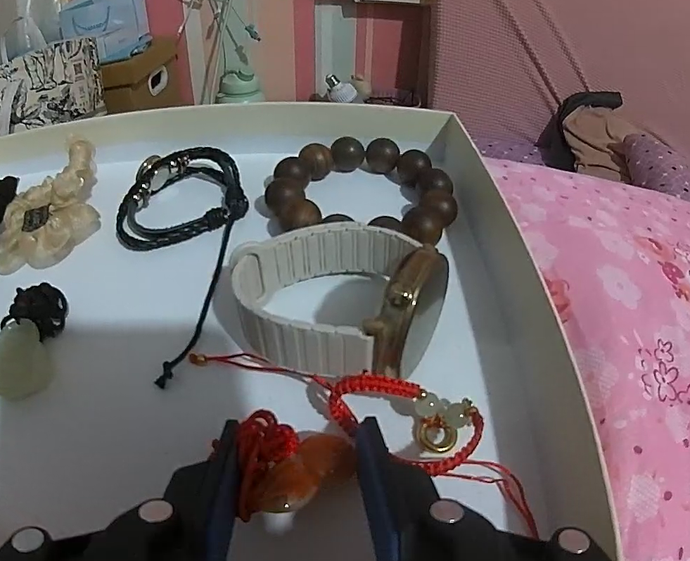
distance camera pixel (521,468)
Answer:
Estimated at 12.1 centimeters.
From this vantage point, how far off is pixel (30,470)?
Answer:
It's roughly 10.6 centimeters from the lens.
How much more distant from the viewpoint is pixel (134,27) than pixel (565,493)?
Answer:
By about 62.5 centimeters.
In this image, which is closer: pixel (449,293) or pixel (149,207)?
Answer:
Pixel (449,293), it seems.
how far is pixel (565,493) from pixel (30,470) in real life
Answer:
~17.0 centimeters
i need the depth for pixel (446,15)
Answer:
Maybe 71.7 centimeters.
